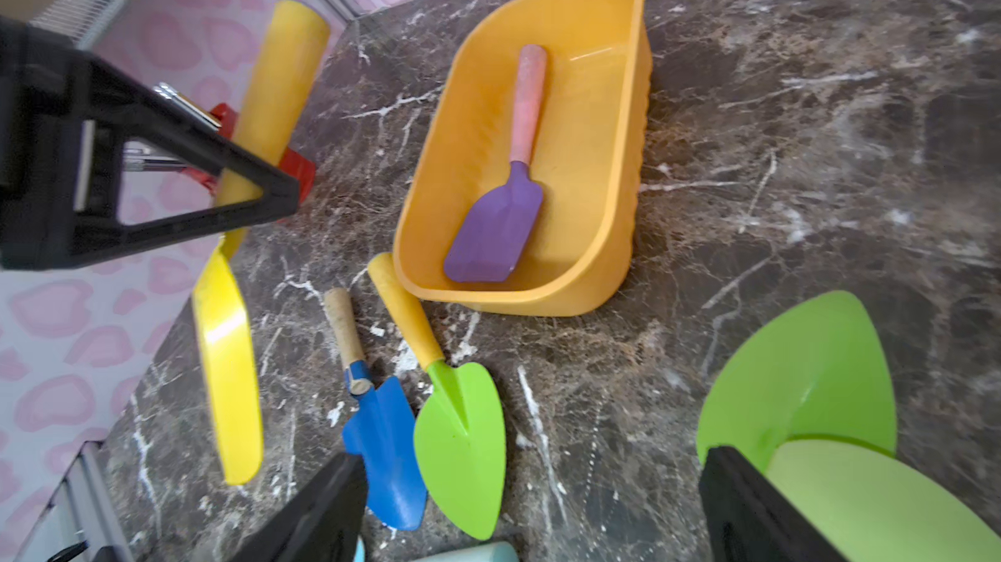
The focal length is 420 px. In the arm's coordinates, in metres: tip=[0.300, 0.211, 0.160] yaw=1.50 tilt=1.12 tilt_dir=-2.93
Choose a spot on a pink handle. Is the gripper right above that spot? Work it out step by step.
Pink handle: at (528, 104)
Spot straight below the gripper: (680, 509)
Gap right in the image ≈ -0.061 m
Gap up in the image ≈ 0.267 m
Image right, in the arm's axes = (cos(yaw), sin(yaw)) = (cos(1.50), sin(1.50)) = (0.071, 0.997)
Image up, in the arm's axes = (-sin(yaw), cos(yaw)) = (-0.997, 0.071)
Move = gap right × image right + gap up × image up = -0.061 × (0.071, 0.997) + 0.267 × (-0.997, 0.071) = (-0.271, -0.042) m
New position = tip + move = (0.300, 0.211) + (-0.271, -0.042) = (0.029, 0.169) m
Length of the move = √((-0.271)² + (-0.042)²) = 0.274 m
Lined up (within 0.02 m)? 0.274 ≥ 0.02, so no
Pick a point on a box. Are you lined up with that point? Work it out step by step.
Box: at (586, 79)
Spot straight below the gripper: (680, 509)
Gap right in the image ≈ -0.015 m
Gap up in the image ≈ 0.289 m
Image right, in the arm's axes = (cos(yaw), sin(yaw)) = (cos(1.50), sin(1.50)) = (0.071, 0.997)
Image up, in the arm's axes = (-sin(yaw), cos(yaw)) = (-0.997, 0.071)
Move = gap right × image right + gap up × image up = -0.015 × (0.071, 0.997) + 0.289 × (-0.997, 0.071) = (-0.289, 0.006) m
New position = tip + move = (0.300, 0.211) + (-0.289, 0.006) = (0.011, 0.217) m
Length of the move = √((-0.289)² + 0.006²) = 0.289 m
Lined up (within 0.02 m)? 0.289 ≥ 0.02, so no
